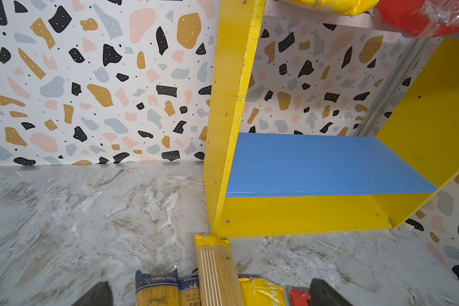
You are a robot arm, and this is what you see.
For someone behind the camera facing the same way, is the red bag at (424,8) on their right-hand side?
Yes.
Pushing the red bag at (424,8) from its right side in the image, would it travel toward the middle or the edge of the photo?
The middle.
